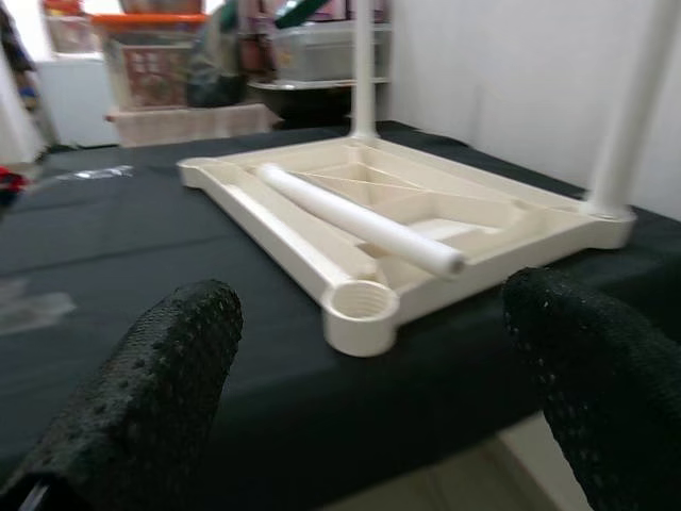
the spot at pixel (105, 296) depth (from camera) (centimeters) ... 41.4
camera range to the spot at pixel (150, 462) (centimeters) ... 6.1
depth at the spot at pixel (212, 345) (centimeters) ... 8.3
